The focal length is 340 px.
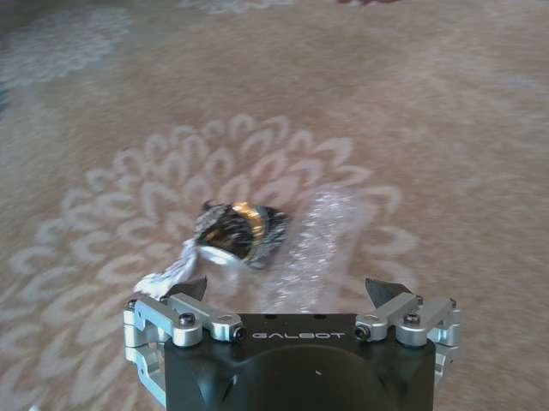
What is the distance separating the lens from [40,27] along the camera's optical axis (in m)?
0.782

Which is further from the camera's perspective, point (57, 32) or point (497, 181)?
point (57, 32)

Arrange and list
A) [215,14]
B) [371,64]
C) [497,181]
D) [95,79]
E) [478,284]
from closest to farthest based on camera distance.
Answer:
[478,284], [497,181], [371,64], [95,79], [215,14]

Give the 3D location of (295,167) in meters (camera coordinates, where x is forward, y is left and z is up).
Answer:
(0.426, -0.032, 0.052)

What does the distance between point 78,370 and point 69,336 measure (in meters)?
0.037

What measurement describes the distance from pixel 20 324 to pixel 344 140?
0.424 metres

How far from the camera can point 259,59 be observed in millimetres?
585

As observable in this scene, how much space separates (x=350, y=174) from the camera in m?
0.408

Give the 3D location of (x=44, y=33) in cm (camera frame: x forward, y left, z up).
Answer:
(76.0, 51.7, 40.0)

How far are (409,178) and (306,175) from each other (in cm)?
12.1

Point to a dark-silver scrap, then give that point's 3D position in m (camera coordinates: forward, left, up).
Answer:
(238, 234), at (0.333, 0.032, -0.026)

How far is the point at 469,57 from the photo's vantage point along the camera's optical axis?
51.1 centimetres

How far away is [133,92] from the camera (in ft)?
1.887

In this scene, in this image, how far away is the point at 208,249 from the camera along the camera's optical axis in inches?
12.91

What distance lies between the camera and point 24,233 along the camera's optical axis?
0.416 meters

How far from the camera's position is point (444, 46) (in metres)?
0.537

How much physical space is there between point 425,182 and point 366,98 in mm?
171

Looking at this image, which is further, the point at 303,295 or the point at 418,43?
the point at 418,43
